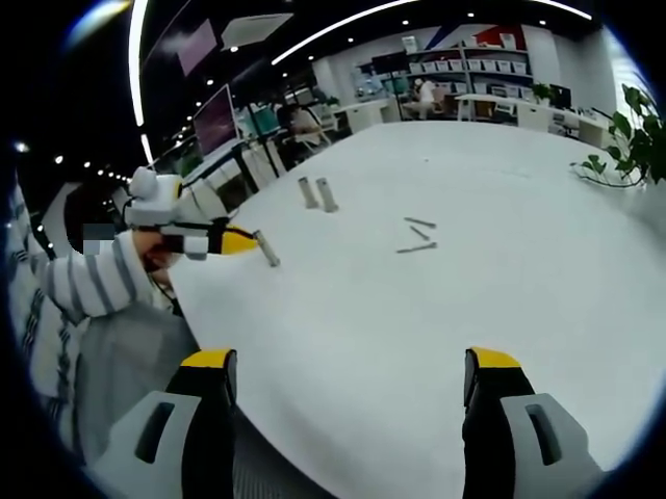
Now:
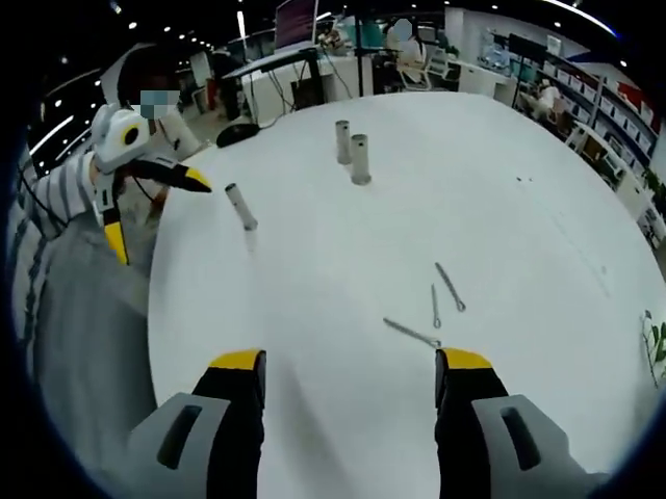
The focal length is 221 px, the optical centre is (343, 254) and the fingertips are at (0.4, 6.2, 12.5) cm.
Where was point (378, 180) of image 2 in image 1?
[344, 205]
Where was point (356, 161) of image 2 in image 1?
[324, 198]
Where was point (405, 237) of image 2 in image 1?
[379, 219]
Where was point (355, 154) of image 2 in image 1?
[322, 193]
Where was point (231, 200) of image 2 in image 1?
[258, 242]
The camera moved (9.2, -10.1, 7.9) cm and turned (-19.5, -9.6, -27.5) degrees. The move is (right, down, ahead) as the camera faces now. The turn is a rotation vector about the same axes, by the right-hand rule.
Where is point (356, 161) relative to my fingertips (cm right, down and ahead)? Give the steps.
Same point in image 1: (324, 198)
Lens distortion: small
With the camera's turn undone = (324, 198) rotated by (19.5, 9.6, 27.5) degrees = (413, 115)
Disparity in x = 413 - 356 = 57 px
Pixels from centre = 413 - 343 = 70 px
Depth = (focal length · move right - pixels from centre · move ahead) / disparity = (221 · 9.2 - 70 · 7.9) / 57 = (2033.2 - 553) / 57 = 1480.2 / 57 = 26.0 cm
Right of the camera ≈ 1.6 cm
Down from the camera ≈ -11.7 cm
From the fingertips = (right, down, depth) - fingertips = (1.6, -11.7, 26.0) - (0.4, 6.2, 12.5) = (1.2, -17.9, 13.5) cm
Between the fingers? no
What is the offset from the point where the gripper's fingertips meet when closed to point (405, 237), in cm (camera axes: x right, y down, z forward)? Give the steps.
Same point in image 1: (379, 219)
Lens distortion: small
With the camera's turn undone = (379, 219) rotated by (19.5, 9.6, 27.5) degrees = (457, 168)
Disparity in y = 168 - 237 = -69 px
Pixels from centre = 168 - 254 = -86 px
Depth = (focal length · move down - pixels from centre · move ahead) / disparity = (221 · (-10.1) - (-86) · 7.9) / (-69) = (-2232.1 - (-679.4)) / (-69) = -1552.7 / (-69) = 22.5 cm
Right of the camera ≈ 6.5 cm
Down from the camera ≈ -1.8 cm
From the fingertips = (right, down, depth) - fingertips = (6.5, -1.8, 22.5) - (0.4, 6.2, 12.5) = (6.1, -8.0, 10.0) cm
Between the fingers? no
